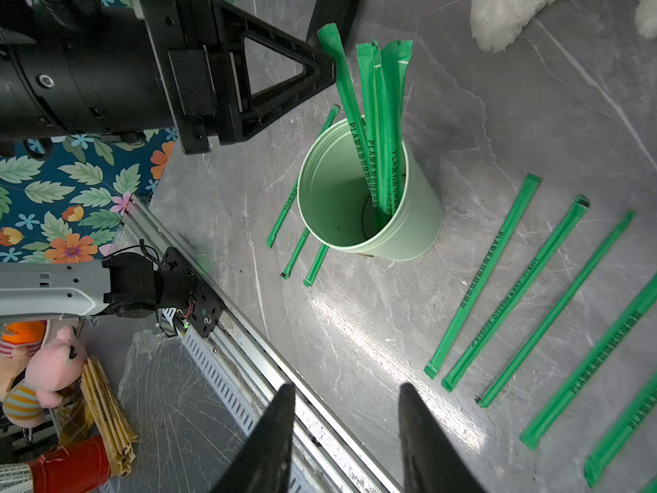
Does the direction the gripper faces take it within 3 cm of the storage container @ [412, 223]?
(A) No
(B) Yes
A

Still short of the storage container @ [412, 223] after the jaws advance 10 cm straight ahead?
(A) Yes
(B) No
A

